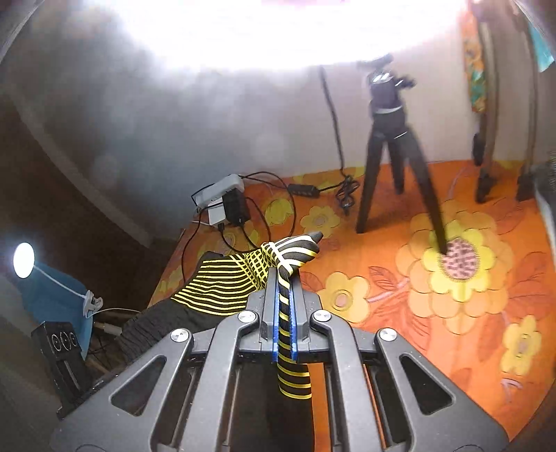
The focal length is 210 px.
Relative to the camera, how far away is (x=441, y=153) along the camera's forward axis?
265mm

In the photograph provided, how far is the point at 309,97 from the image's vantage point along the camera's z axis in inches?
11.24

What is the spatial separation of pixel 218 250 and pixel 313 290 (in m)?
0.231

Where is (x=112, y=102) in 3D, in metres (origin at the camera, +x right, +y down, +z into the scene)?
(-0.474, -0.332, 0.400)

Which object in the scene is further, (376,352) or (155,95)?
(155,95)

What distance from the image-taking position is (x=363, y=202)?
0.237 m

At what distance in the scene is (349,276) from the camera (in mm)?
254

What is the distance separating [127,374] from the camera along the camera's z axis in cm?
4.2

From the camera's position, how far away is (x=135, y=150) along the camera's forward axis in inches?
21.96

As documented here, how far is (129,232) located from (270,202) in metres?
1.488

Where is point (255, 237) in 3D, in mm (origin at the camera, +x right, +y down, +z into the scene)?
(-42, 31, 390)

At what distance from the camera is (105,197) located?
46.48 inches

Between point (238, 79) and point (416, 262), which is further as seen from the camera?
point (238, 79)

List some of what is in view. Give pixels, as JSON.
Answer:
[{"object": "lamp", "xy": [24, 259]}, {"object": "blue cloth", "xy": [52, 299]}, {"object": "pants", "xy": [225, 282]}, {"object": "black tripod", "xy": [392, 152]}]

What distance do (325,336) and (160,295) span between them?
19.64 inches

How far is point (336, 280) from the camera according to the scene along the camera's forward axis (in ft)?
0.851

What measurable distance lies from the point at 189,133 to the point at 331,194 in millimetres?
336

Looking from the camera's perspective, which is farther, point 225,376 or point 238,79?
point 238,79
